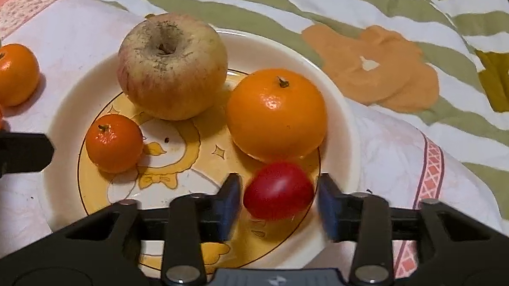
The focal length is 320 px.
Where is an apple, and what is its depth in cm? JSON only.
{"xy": [173, 66], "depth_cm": 17.7}
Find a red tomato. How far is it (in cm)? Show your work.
Location: (279, 191)
Opposite edges: (273, 163), (283, 219)
Apparent size = √((283 − 273)² + (219 − 163)²) = 57 px
Physical size ≈ 2.7 cm
Depth = focal length × physical size / apparent size = 320 × 2.7 / 57 = 15.2 cm
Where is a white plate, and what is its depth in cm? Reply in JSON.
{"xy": [65, 107], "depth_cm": 18.5}
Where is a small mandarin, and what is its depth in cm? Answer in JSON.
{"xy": [114, 142], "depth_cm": 16.8}
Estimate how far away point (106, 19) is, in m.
0.31
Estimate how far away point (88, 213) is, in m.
0.16
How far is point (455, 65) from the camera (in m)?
0.57
